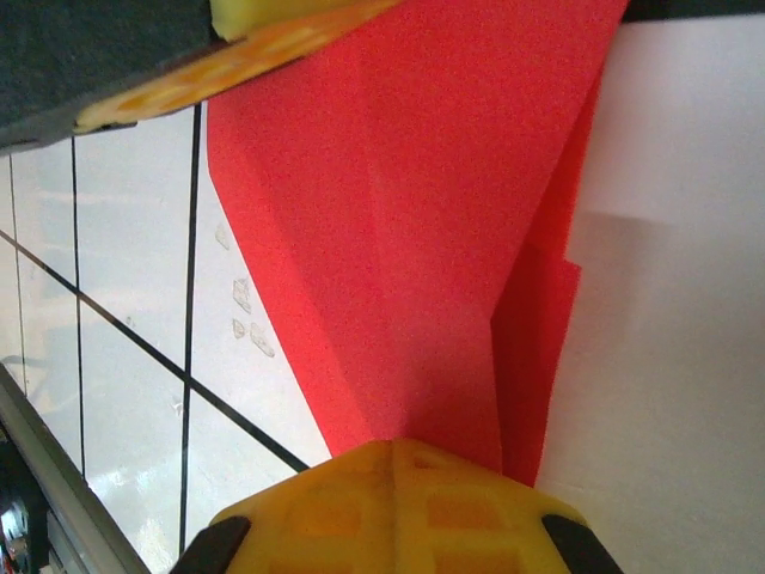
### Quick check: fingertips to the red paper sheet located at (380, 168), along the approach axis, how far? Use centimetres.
1.9 cm

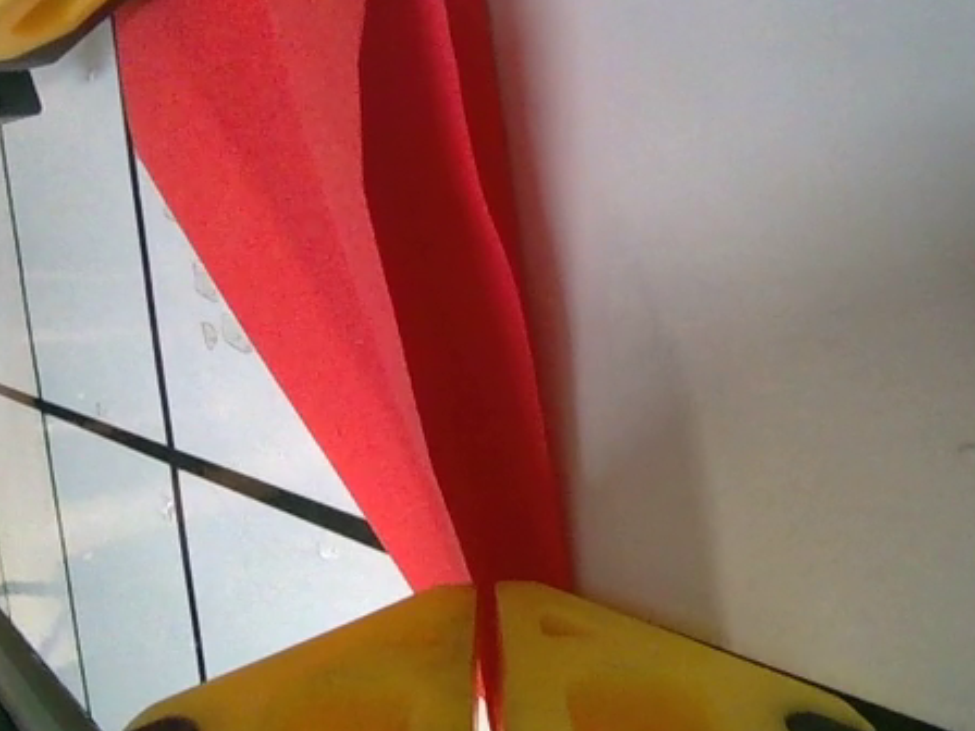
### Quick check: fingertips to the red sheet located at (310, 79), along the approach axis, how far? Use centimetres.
4.3 cm

